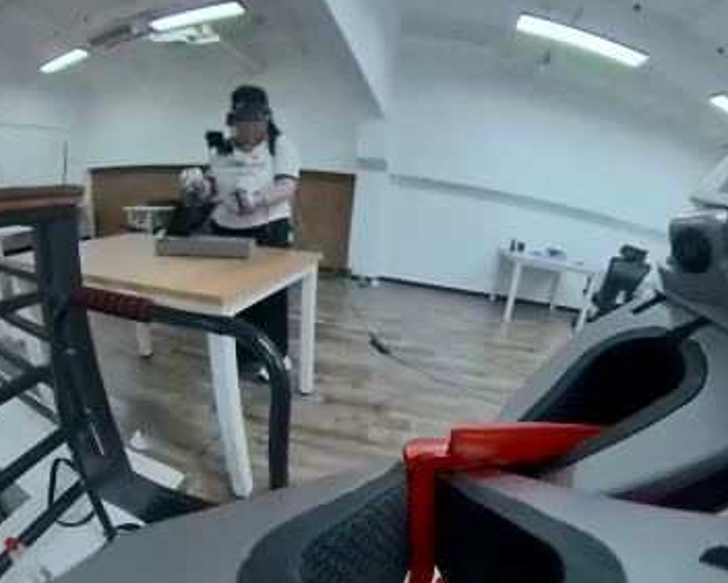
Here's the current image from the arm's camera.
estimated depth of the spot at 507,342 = 2.663 m
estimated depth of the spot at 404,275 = 4.361 m
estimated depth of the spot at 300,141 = 4.166 m
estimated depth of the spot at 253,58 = 3.818 m
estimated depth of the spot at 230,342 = 0.859 m
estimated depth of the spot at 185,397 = 1.535 m
